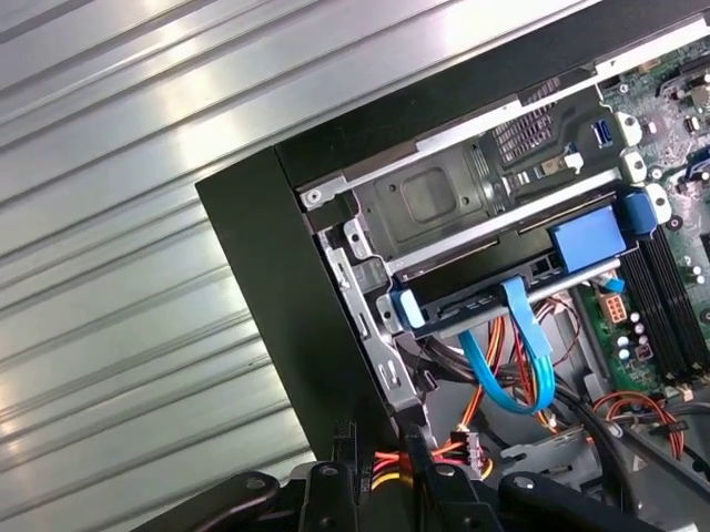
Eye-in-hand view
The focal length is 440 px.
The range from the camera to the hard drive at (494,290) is 19 centimetres.
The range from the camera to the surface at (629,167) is 18 centimetres.
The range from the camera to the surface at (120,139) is 35 centimetres.
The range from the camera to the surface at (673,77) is 31 centimetres.
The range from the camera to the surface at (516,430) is 35 centimetres.
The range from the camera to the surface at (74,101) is 35 centimetres.
